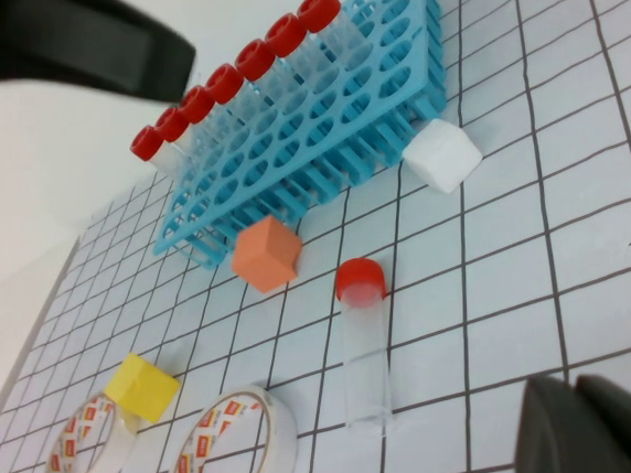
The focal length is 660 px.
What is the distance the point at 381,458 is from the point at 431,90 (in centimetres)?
23.7

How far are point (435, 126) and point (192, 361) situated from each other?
24.2cm

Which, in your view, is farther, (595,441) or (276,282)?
(276,282)

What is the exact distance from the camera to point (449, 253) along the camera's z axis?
0.38 metres

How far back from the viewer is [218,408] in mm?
415

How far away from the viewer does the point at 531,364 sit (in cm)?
30.0

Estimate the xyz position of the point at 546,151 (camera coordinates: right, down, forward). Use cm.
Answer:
(12.6, -4.7, 37.2)

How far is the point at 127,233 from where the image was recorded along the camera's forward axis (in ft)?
2.45

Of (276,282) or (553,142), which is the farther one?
(276,282)

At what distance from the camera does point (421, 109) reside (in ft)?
1.41

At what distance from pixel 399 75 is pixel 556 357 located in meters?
0.22

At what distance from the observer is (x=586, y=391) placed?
0.11 m

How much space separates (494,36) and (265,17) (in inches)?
10.32

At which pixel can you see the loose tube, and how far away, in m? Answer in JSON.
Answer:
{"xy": [362, 342], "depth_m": 0.379}

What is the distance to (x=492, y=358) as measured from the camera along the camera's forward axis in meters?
0.32

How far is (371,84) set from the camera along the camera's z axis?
1.474 ft

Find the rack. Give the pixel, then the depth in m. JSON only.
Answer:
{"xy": [316, 131], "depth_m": 0.469}

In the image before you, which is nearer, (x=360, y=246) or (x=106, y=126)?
(x=360, y=246)

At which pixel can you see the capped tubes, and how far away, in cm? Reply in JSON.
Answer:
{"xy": [226, 83], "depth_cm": 49.9}

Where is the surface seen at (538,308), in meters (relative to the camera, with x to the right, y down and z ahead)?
(0.104, 0.033, 0.315)
